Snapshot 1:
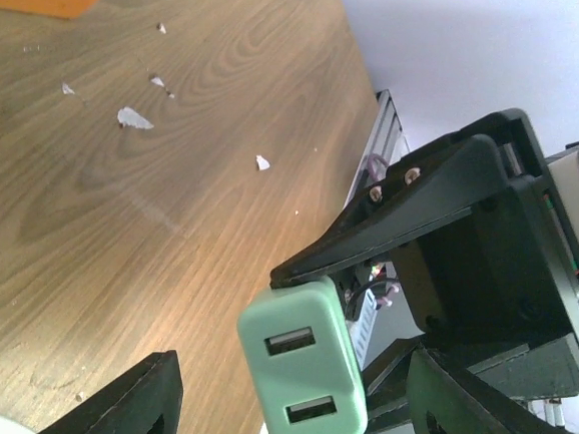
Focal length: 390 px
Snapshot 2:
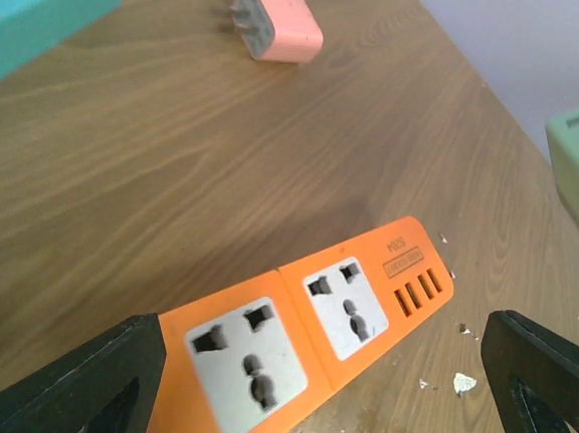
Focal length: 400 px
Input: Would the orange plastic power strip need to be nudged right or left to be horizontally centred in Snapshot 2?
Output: left
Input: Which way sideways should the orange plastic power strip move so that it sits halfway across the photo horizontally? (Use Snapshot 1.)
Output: right
